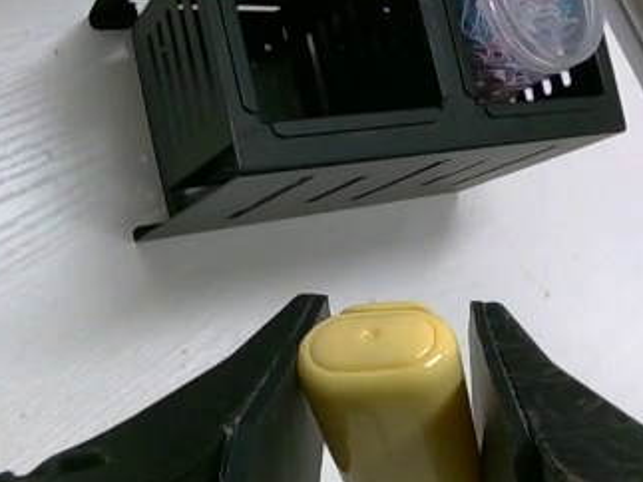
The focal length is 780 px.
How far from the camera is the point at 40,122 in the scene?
35.6 centimetres

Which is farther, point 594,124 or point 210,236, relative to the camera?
point 210,236

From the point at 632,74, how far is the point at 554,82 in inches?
9.07

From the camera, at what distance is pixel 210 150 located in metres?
0.289

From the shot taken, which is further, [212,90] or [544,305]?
[544,305]

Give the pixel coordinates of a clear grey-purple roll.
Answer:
(528, 0)

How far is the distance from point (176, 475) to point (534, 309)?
0.423m

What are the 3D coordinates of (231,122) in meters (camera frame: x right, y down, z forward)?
(-0.028, -0.038, 0.253)

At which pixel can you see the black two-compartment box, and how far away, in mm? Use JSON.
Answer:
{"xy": [188, 98], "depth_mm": 311}

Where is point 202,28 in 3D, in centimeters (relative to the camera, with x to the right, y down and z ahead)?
(-4.2, -7.6, 28.4)

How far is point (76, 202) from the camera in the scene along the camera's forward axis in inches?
14.02

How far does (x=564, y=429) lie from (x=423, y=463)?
0.140 ft

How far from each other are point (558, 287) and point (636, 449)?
42.3 centimetres

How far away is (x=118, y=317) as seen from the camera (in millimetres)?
356

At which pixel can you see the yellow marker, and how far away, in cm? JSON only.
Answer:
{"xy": [395, 439], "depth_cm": 11.6}

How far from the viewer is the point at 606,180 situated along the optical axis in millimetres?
516

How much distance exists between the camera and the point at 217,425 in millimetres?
88

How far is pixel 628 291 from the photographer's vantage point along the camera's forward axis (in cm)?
50.7

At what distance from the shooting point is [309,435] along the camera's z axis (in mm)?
120
